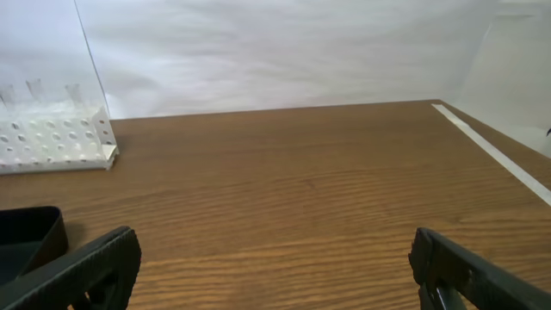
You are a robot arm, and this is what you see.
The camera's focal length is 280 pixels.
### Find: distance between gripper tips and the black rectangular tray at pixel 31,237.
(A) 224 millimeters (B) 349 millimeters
B

